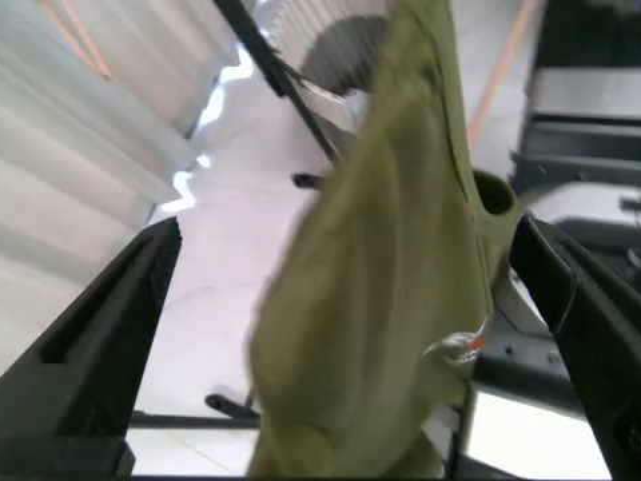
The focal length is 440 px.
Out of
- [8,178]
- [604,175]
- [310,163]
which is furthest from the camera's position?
[310,163]

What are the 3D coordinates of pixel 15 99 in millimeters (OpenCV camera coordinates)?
(-800, -370, 1112)

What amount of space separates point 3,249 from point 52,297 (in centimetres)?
23.6

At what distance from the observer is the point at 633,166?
388 millimetres

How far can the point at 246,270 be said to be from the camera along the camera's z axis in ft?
4.50

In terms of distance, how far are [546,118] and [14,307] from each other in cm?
140.2

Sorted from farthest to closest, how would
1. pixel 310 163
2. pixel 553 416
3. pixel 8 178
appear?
pixel 310 163 → pixel 8 178 → pixel 553 416

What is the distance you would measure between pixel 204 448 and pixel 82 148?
95.2 cm

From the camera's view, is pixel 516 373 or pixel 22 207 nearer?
pixel 516 373

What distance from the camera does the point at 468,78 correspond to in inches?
52.10

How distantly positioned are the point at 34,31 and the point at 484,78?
125.9 centimetres

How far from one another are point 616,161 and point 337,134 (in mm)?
719

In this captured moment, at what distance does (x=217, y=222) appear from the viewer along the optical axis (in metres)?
1.50

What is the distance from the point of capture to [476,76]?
4.332 feet

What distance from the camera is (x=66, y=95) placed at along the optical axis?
121.8cm

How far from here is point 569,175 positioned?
0.40m

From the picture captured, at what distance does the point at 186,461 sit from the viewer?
1.19 m

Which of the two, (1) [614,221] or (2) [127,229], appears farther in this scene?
(2) [127,229]

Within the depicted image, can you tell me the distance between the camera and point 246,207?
1.48 metres

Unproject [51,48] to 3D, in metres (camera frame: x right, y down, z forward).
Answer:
(-0.732, -0.522, 1.156)

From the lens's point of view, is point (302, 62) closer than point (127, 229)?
Yes

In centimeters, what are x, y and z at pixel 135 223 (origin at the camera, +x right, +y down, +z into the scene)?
(-66.5, -6.0, 154.3)

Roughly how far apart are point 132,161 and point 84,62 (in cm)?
31.5
